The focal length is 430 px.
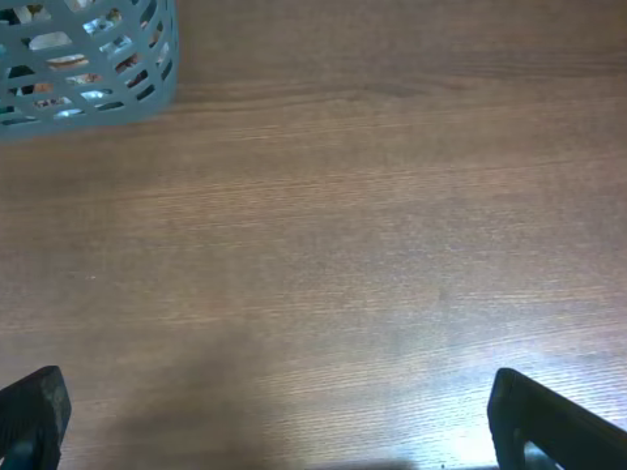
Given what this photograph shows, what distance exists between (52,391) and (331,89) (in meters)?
0.343

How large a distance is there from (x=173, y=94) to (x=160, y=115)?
0.022 metres

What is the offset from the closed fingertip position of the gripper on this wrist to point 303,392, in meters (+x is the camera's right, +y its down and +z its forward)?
(0.000, 0.088, 0.236)

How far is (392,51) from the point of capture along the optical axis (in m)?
0.389

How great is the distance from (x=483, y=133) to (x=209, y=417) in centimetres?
32.9

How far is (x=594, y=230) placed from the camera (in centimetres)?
37.1

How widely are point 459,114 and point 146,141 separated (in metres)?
0.275

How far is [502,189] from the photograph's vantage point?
0.372 m

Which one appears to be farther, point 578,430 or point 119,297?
point 119,297

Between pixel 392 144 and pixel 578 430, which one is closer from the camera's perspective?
pixel 578 430

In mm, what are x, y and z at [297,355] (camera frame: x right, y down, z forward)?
(-13, 95, 335)

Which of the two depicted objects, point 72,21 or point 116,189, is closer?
point 72,21

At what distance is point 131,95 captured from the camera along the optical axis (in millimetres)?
309

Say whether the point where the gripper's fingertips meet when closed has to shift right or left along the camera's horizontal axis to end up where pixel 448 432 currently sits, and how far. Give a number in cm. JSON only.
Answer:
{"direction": "right", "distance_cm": 11.1}

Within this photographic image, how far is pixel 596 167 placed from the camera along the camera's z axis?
0.381 m

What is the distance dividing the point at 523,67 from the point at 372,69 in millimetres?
136

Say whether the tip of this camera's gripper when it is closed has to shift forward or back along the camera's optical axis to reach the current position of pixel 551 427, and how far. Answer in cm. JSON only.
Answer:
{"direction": "back", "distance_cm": 1.7}

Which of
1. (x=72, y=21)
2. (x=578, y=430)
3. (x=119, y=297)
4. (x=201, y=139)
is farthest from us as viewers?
(x=201, y=139)

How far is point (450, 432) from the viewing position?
332mm

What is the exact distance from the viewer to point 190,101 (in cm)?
36.8

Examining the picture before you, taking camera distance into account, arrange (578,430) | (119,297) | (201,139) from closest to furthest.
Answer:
(578,430)
(119,297)
(201,139)

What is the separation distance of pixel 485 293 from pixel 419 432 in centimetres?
12.2

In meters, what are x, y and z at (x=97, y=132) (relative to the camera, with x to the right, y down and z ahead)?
(-0.190, -0.090, 0.357)

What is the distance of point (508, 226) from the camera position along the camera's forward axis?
36.6 cm

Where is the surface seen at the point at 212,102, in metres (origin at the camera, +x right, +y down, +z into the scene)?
(-0.090, -0.118, 0.369)

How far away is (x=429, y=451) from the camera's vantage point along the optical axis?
0.329 meters

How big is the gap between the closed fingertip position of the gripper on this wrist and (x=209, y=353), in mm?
255
